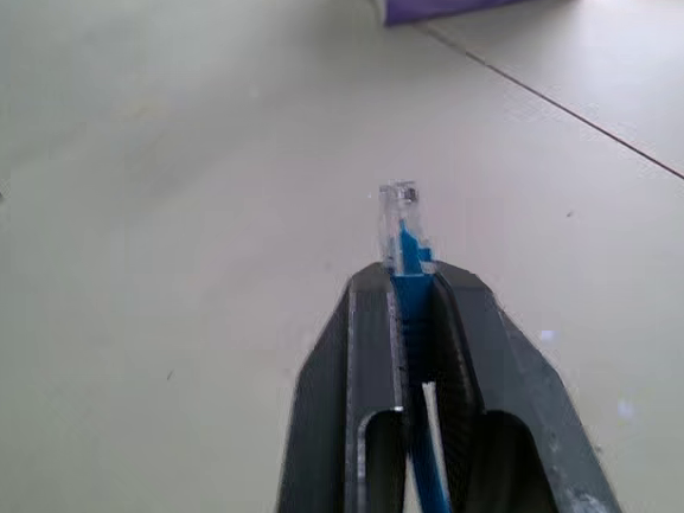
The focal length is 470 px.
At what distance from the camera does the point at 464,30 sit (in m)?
0.281

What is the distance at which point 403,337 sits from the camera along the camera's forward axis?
82mm

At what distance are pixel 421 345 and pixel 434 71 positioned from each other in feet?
0.734

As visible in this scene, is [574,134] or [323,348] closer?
[323,348]

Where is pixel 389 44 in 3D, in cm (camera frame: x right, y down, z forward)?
(2.9, -12.9, 28.2)

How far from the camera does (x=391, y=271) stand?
0.087 m

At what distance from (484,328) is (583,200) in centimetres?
17.9

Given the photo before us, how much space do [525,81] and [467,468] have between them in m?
0.246

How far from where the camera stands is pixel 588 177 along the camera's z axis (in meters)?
0.225

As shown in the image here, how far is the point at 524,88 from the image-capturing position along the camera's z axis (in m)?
0.256

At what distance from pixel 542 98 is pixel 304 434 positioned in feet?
0.809

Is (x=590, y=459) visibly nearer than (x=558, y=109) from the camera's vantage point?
Yes

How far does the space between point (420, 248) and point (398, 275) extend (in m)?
0.011

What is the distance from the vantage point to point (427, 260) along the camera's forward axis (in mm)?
91

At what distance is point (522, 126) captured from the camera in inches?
9.57

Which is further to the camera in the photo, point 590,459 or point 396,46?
point 396,46

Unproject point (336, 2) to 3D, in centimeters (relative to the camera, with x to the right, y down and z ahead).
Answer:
(-0.4, -17.1, 31.2)

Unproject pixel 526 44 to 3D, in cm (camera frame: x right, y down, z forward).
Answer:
(10.9, -12.5, 27.2)

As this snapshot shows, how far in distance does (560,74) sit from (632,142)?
0.189 feet

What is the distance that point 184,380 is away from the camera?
0.621 ft

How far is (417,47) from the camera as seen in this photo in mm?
278
